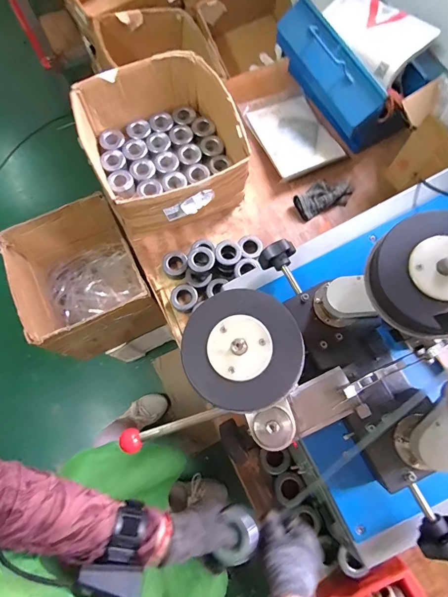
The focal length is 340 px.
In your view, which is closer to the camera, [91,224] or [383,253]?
[383,253]

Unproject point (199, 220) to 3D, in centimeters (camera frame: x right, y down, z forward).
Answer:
(-6.2, -19.8, 85.2)

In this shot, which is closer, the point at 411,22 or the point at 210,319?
the point at 210,319

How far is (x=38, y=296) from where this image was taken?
97.0cm

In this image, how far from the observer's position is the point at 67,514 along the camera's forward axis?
362 mm

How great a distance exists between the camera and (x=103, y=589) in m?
0.357

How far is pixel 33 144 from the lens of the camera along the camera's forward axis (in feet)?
5.439

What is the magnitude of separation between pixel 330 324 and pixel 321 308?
2.7cm

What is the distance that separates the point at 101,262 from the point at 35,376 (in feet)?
2.075

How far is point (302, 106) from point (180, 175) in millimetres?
405

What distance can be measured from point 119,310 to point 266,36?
3.816 ft

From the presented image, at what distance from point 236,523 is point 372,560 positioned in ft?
0.748

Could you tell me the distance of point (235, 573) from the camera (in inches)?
48.02

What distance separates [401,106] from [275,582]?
89.5 cm

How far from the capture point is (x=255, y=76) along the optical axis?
987 mm

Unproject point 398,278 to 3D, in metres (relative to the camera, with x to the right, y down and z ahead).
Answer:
(0.194, -0.022, 0.372)

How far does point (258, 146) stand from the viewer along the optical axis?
90.2 centimetres

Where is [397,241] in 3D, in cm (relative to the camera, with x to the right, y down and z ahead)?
(19.4, -6.3, 37.4)

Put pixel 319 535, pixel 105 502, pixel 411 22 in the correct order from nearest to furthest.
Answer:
1. pixel 105 502
2. pixel 319 535
3. pixel 411 22

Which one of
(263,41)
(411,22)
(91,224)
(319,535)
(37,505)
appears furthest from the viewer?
(263,41)

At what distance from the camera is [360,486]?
523 mm

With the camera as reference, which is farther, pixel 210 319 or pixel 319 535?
pixel 319 535

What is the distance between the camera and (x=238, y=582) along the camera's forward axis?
1.192 metres
